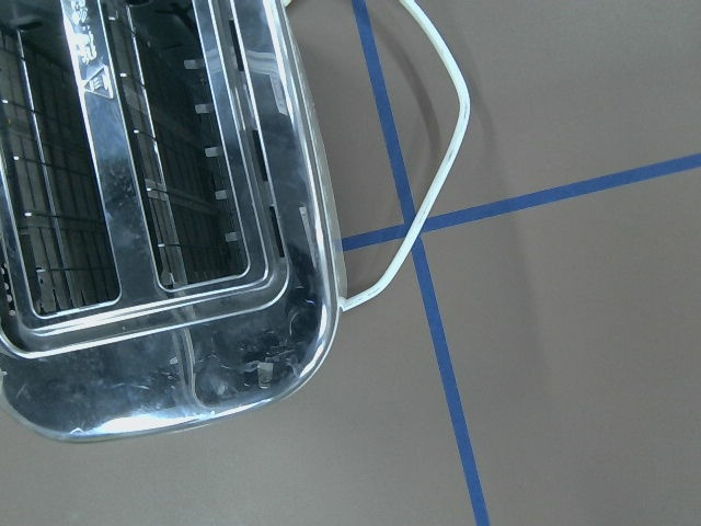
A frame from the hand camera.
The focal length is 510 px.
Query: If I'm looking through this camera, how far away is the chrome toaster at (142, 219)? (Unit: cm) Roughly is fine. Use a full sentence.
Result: The photo places the chrome toaster at (142, 219) at a depth of 21 centimeters.
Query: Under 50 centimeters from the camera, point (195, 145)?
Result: Yes
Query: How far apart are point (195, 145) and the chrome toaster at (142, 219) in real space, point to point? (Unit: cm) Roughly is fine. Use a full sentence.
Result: The 3D distance between point (195, 145) and the chrome toaster at (142, 219) comes to 13 centimeters.
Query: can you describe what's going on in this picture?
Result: a shiny appliance with two long slots on top sits on a plain greyish-brown surface, filling the upper left of the view. a pale cord comes out from beside it and bends across the surface. blue lines cross each other on the surface to the right of it.
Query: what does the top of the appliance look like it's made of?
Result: shiny, polished metal
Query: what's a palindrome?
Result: it's a word or phrase that reads the same forwards and backwards, like "level".
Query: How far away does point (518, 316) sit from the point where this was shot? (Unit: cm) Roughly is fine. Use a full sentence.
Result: Looking through the camera, point (518, 316) is about 39 centimeters away.
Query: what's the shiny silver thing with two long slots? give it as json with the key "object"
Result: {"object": "toaster"}
